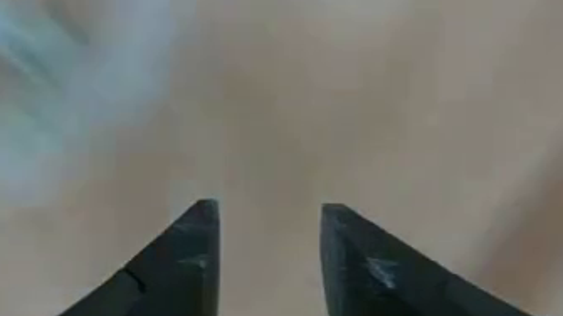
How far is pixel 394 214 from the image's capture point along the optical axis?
0.194 metres

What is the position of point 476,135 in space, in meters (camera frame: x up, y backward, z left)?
(0.008, -0.195, -0.066)

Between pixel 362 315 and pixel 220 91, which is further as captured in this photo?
pixel 220 91

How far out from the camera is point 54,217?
17.2 cm

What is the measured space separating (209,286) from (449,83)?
0.439 feet

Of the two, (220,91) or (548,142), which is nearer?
(220,91)

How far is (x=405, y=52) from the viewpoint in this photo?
0.185 meters

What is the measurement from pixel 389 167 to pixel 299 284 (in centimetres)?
5.1

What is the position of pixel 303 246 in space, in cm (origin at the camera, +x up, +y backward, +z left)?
(-3.0, -19.0, -0.7)

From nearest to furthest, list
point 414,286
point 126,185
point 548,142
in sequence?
point 414,286
point 126,185
point 548,142

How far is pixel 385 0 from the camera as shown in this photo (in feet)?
0.591

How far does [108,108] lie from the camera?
0.556 ft

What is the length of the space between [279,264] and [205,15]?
8.7 cm

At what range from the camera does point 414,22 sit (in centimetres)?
18.3

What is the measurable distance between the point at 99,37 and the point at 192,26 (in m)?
0.029

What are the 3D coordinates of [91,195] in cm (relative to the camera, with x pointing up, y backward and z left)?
(-1.2, -17.3, 6.2)

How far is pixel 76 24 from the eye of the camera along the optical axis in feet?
0.534

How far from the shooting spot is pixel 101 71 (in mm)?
167

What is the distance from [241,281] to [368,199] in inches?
2.05

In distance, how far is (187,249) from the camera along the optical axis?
83mm

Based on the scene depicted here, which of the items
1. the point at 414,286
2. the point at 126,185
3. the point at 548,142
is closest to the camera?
the point at 414,286

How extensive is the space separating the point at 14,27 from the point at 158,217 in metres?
0.076

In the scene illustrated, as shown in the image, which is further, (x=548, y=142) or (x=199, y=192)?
(x=548, y=142)
